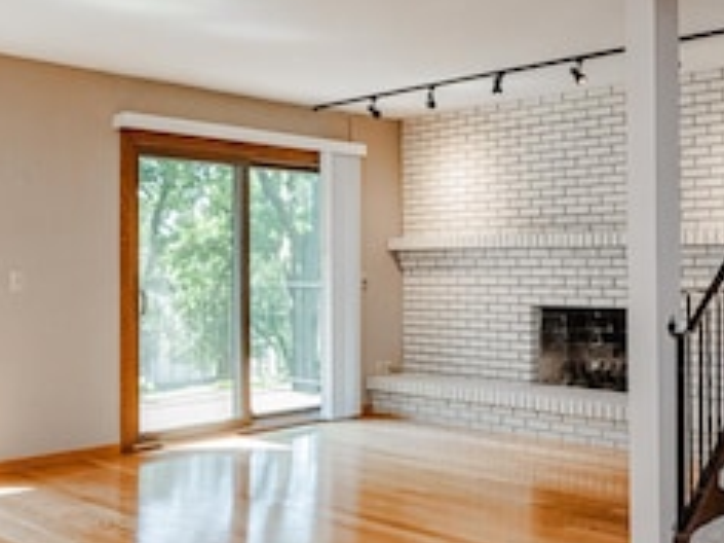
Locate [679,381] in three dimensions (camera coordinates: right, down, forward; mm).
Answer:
(1235, 422, 3660)

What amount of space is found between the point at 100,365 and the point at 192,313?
2.66 ft

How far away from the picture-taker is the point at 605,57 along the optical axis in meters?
5.73

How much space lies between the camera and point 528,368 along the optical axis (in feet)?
24.2

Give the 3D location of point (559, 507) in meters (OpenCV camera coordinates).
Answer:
(1.01, 1.19, 4.88)

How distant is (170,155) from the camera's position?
688 centimetres

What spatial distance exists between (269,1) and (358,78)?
186 cm

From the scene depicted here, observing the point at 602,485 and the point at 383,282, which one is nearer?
the point at 602,485

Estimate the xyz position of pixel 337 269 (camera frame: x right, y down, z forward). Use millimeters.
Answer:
(-167, -18, 7746)

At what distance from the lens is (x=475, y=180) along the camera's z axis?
772 cm

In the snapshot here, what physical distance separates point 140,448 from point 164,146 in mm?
2030

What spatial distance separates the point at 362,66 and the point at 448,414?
9.14ft

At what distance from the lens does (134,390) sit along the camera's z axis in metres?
6.65

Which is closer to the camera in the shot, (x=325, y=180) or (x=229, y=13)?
(x=229, y=13)

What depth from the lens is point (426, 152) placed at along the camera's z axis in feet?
26.6

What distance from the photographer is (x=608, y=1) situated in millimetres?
4620

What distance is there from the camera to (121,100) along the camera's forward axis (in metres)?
6.58

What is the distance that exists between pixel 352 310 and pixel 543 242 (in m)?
1.66

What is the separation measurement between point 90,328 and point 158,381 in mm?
686

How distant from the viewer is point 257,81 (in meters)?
6.72
